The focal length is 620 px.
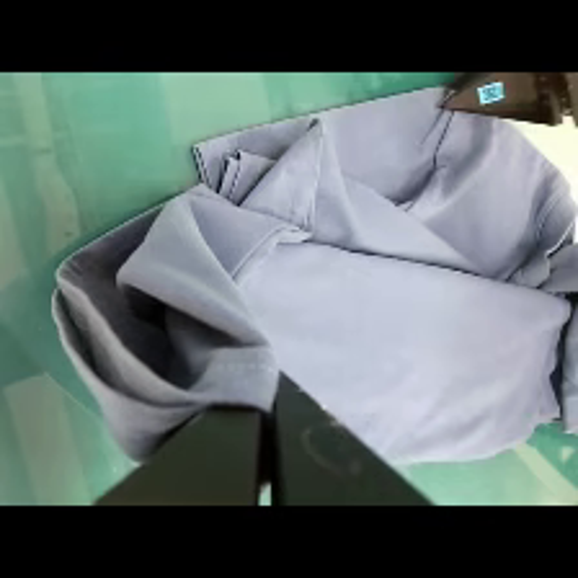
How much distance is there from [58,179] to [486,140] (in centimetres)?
32.4

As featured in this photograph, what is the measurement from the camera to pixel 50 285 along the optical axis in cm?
36.8

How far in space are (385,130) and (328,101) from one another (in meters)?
0.048

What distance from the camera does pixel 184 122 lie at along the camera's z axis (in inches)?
16.04

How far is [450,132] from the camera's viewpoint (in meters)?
0.483

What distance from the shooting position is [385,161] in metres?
0.462

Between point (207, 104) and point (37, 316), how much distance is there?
0.177 m

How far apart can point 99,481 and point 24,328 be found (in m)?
0.103

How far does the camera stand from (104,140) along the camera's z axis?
385 millimetres

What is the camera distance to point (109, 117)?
1.270ft

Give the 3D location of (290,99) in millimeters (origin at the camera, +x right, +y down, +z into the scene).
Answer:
(15, -142, 440)

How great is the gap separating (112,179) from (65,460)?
0.174m

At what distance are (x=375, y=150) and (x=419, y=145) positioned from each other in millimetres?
41

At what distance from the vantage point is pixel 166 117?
40.3 cm

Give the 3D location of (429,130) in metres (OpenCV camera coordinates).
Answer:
(0.123, -0.130, 0.477)

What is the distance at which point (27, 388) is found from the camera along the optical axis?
0.362 m

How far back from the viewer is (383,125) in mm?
462

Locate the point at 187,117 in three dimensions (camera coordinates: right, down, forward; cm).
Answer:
(-5.4, -12.0, 40.8)
